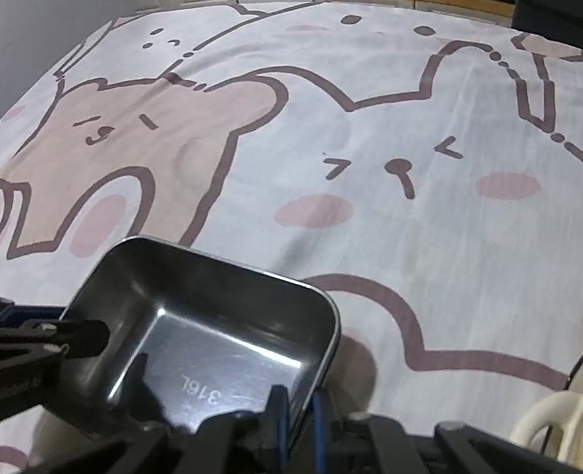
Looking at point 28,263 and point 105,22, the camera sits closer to point 28,263.
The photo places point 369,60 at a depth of 394 mm.
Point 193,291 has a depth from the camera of 212 mm.
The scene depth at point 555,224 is 251 mm.
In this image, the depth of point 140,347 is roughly 214 mm.
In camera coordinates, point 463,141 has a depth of 307 mm.
